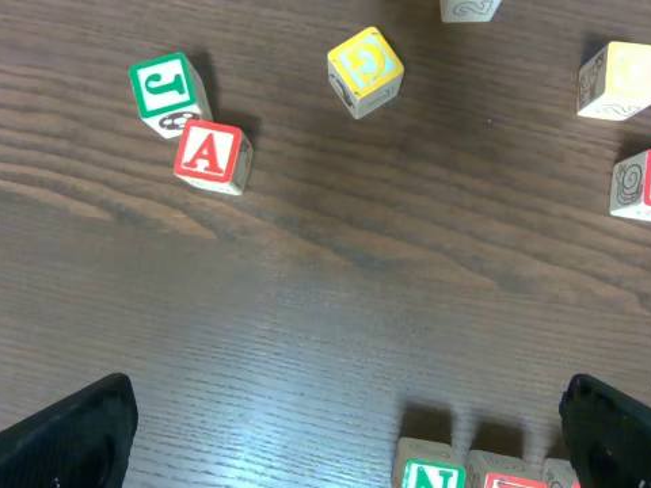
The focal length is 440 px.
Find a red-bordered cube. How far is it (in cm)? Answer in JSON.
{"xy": [213, 157], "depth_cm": 22.2}
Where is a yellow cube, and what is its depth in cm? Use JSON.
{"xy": [623, 73], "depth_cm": 22.7}
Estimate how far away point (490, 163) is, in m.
0.253
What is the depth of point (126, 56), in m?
0.259
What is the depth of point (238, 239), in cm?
25.0
